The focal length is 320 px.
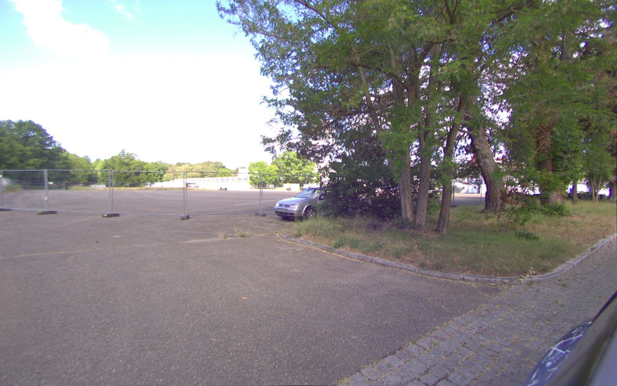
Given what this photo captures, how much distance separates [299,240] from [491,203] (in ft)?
38.2

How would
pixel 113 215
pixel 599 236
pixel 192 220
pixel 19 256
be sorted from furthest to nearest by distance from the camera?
pixel 113 215
pixel 192 220
pixel 599 236
pixel 19 256

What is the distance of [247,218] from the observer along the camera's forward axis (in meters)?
13.8

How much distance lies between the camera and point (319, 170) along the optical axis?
33.5 feet

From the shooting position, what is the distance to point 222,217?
13.9 metres

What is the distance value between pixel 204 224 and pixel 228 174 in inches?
126

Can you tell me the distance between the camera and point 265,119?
10.8m

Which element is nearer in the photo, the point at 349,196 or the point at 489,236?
the point at 489,236

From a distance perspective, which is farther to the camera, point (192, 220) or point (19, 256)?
point (192, 220)

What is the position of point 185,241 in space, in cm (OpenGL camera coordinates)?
(-323, -136, -864)

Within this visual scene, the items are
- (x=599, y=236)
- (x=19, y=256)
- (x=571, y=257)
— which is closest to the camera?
(x=19, y=256)

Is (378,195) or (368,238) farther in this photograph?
(378,195)

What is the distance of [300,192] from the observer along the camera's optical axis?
14673mm

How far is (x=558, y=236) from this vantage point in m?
8.70

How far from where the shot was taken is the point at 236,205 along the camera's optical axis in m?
21.7

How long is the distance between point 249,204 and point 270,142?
12348 mm

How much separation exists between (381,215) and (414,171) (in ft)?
7.31

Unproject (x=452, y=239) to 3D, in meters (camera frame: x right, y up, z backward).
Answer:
(3.62, -1.17, -7.81)

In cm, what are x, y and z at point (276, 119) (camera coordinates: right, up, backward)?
(-91, 220, -1039)

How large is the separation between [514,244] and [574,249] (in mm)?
1457

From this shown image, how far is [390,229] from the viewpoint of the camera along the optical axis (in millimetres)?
8787

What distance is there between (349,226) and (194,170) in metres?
7.72

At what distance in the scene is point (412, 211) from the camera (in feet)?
29.8
